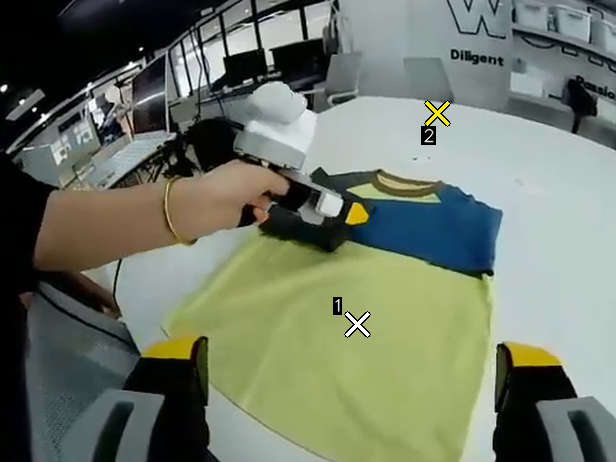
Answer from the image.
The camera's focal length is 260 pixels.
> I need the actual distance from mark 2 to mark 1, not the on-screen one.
0.825 m
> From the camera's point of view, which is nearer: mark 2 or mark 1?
mark 1
